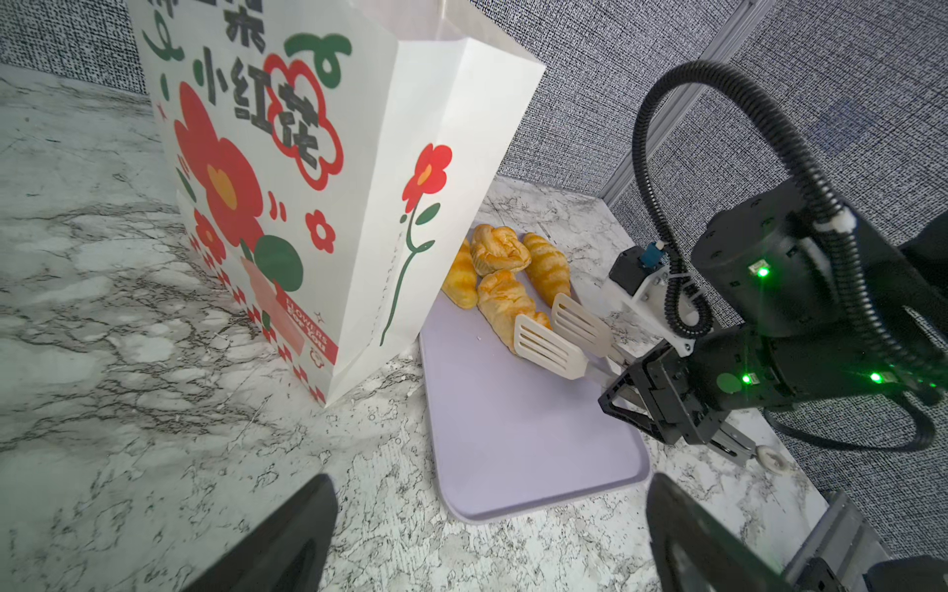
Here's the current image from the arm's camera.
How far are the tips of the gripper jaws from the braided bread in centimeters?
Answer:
About 30.7 cm
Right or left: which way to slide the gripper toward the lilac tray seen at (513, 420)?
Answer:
Right
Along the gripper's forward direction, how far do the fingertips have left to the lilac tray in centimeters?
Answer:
About 20.5 cm
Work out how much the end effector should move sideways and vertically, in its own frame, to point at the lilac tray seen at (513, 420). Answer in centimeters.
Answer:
3.0 cm to the right, 17.7 cm down
